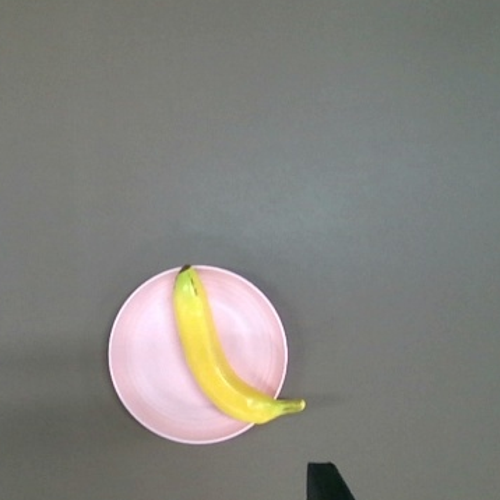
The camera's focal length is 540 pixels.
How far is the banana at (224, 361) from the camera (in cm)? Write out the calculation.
Actual size ≈ 16.4 cm
Endpoints: (173, 300), (271, 418)
Size in the image = √((271 − 173)² + (418 − 300)²) = 153 px
Depth = focal length × actual size ÷ size in the image = 540 × 16.4 ÷ 153 = 57.9 cm
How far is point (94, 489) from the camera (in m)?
0.627
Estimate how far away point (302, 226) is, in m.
0.614
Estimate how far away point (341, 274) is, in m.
0.613
